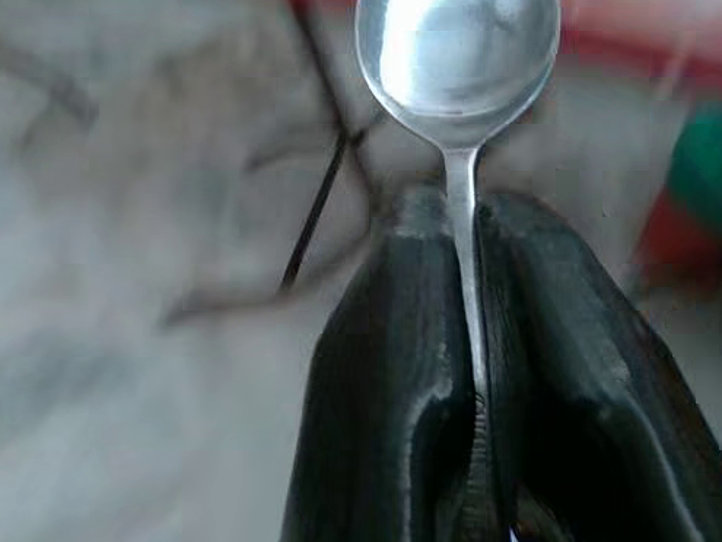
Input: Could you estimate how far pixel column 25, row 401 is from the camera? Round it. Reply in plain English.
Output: The distance between the lens and pixel column 25, row 401 is 0.88 m.
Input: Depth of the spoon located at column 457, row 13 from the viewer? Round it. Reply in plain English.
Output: Relative to the camera, the spoon located at column 457, row 13 sits at a depth of 0.11 m.
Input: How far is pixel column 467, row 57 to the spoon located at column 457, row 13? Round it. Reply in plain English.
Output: Taking depth into account, pixel column 467, row 57 and the spoon located at column 457, row 13 are 0.01 m apart.
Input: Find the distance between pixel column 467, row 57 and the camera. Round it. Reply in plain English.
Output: The distance from the camera to pixel column 467, row 57 comes out to 0.11 m.
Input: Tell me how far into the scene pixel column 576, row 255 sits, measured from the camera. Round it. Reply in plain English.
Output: The range from the camera to pixel column 576, row 255 is 0.07 m.
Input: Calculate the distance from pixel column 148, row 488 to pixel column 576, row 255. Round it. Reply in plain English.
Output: The 3D distance between pixel column 148, row 488 and pixel column 576, row 255 comes to 0.88 m.
